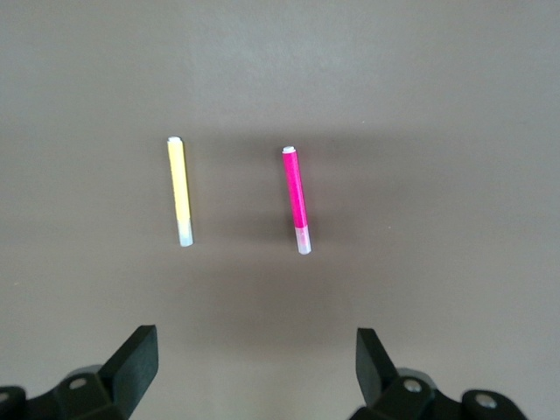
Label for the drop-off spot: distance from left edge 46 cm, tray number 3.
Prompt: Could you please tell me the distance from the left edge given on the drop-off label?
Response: 46 cm

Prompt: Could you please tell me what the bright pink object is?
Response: It looks like a slim pink marker or pen with a paler end.

Prompt: Tell me which way, left or right, the TCP should go for the yellow pen @ (178, 192).
Response: left

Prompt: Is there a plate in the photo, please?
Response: No, there isn't.

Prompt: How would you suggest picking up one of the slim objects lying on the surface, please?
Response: Grip it gently across its narrow width near the middle so that it stays balanced and doesn't roll away.

